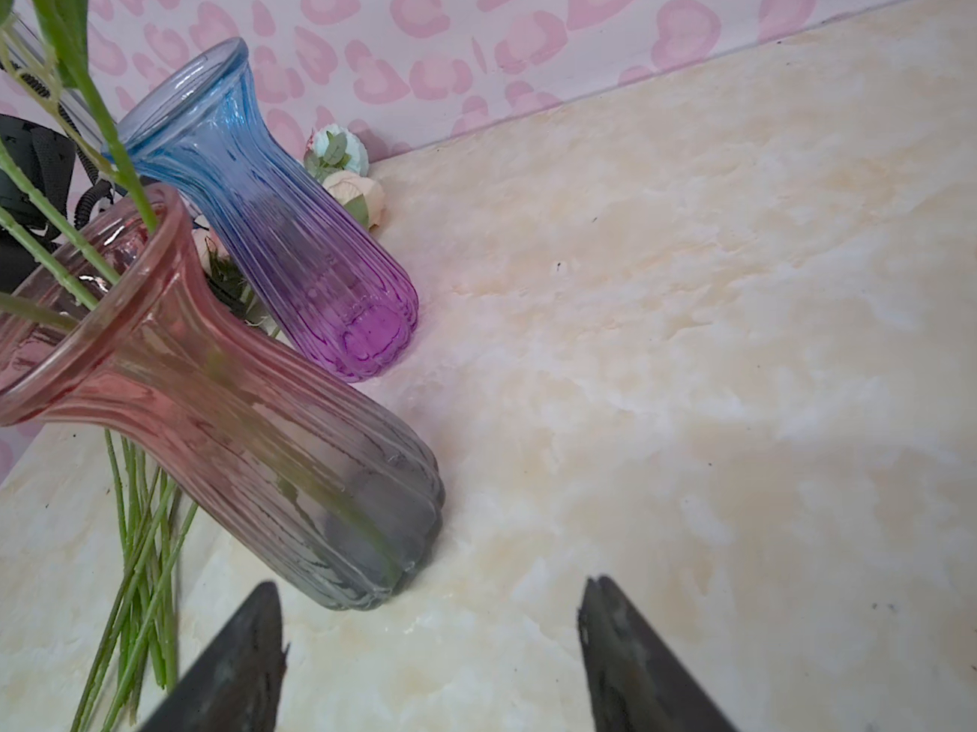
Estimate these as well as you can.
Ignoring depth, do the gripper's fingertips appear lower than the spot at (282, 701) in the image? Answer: no
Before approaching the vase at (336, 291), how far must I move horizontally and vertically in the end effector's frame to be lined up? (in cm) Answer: 6.9 centimeters left, then 5.7 centimeters down
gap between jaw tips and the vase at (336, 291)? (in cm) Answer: about 28.5 centimeters
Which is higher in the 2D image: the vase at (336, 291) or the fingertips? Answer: the vase at (336, 291)
